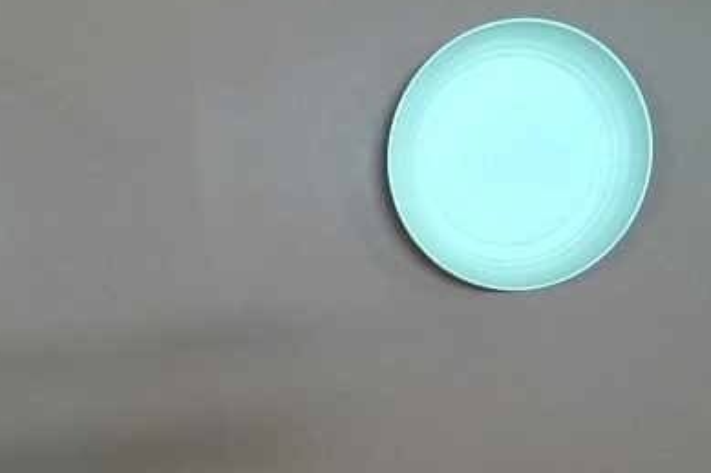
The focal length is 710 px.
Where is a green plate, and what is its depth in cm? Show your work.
Pixel: (519, 141)
Edge pixels: (519, 19), (519, 289)
Size in the image = 289 - 19 = 270 px
Physical size ≈ 22.9 cm
Distance = focal length · physical size / size in the image = 710 · 22.9 / 270 = 60.2 cm
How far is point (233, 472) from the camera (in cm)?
66.6
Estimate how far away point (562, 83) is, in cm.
60.7
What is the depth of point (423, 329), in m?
0.64
